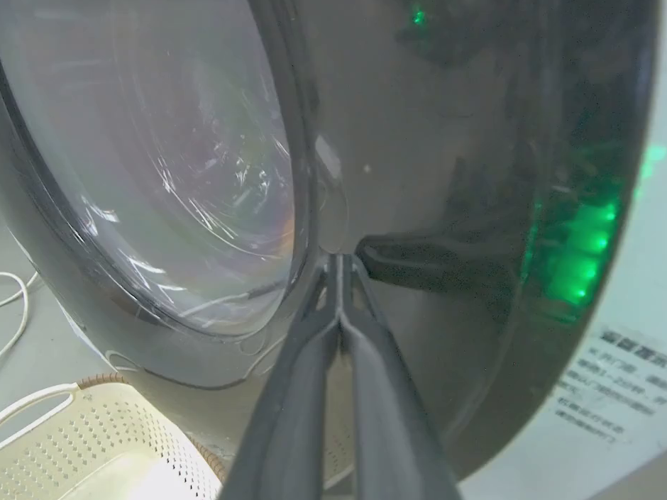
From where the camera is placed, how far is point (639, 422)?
0.383 feet

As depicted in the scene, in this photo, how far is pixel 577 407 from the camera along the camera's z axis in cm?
12.7

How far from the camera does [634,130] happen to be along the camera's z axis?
0.079 m

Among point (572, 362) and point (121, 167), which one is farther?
point (121, 167)

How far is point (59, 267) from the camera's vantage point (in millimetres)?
304

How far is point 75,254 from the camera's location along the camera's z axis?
0.304 m

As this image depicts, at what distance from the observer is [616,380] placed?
115 millimetres

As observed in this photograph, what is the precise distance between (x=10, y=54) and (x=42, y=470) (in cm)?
46.9

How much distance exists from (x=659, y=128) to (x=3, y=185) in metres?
0.423

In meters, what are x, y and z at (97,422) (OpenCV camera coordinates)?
(-0.310, 0.227, 0.447)

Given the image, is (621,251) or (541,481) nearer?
(621,251)

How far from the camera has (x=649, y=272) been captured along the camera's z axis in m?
0.095

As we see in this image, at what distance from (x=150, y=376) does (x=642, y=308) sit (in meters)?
0.300

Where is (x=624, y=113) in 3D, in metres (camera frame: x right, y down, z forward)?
(0.063, -0.030, 0.073)

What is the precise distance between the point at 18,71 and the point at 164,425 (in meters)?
0.400

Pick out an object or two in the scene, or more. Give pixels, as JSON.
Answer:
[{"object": "washing machine door", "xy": [445, 135]}]

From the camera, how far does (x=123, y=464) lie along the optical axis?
47.9cm

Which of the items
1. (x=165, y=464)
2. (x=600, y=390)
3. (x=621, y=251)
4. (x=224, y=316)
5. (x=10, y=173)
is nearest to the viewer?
(x=621, y=251)
